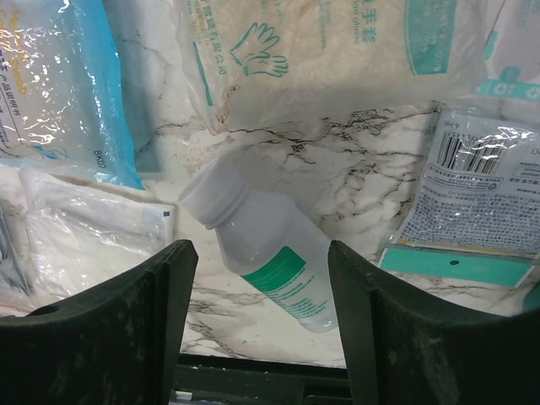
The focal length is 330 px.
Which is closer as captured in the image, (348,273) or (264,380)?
(348,273)

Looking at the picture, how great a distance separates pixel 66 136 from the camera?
0.512 feet

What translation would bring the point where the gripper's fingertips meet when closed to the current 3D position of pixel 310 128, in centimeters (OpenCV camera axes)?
(2.4, -5.5, 0.7)

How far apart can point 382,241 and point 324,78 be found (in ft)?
0.331

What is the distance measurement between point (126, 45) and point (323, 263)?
133 millimetres

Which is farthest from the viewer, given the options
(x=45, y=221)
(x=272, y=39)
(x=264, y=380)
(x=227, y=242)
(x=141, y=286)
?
(x=264, y=380)

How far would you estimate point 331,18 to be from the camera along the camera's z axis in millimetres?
115

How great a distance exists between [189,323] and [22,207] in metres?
0.137

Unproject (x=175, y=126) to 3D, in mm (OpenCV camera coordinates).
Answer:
(-48, -39, 164)

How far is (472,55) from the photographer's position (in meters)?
0.115

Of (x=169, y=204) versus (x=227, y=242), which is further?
(x=169, y=204)

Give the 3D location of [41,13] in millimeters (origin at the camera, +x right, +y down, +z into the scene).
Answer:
(-91, -75, 128)

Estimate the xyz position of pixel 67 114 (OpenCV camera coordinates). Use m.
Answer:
(-0.094, -0.041, 0.150)

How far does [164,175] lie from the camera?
180 mm

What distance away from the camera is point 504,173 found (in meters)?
0.144

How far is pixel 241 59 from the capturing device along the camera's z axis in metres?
0.129

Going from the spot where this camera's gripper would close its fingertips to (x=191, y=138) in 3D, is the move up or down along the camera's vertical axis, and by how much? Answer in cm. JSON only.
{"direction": "up", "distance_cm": 5.3}

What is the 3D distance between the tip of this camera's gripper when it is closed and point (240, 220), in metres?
0.016

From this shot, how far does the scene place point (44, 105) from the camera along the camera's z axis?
0.482 feet

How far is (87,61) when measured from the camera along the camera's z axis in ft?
0.447

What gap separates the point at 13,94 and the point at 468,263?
0.243m

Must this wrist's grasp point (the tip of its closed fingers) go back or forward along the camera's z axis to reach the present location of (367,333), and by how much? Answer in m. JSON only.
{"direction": "back", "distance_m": 0.064}

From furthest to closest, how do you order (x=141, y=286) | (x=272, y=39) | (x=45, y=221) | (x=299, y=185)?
1. (x=45, y=221)
2. (x=299, y=185)
3. (x=272, y=39)
4. (x=141, y=286)

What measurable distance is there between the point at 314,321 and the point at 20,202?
7.58 inches

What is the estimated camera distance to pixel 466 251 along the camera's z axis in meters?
0.180

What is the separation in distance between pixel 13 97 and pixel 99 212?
0.245ft

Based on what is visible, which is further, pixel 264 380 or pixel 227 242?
pixel 264 380
